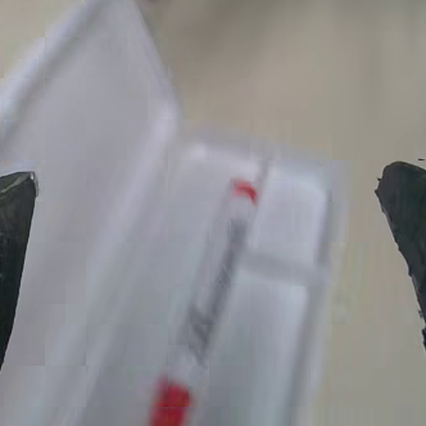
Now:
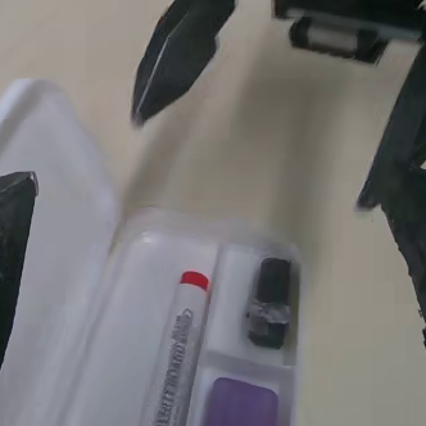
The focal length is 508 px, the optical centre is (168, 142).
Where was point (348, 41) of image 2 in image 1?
moved
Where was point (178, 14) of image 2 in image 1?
moved
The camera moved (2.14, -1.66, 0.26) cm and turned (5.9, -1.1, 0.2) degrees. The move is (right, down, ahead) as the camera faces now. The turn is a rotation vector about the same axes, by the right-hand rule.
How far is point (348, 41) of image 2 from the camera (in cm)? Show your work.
Same point in image 1: it moved, so can't triangulate
Depth ~ 17.9 cm
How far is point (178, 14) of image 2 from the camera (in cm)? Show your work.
Same point in image 1: it moved, so can't triangulate
Depth ~ 18.0 cm
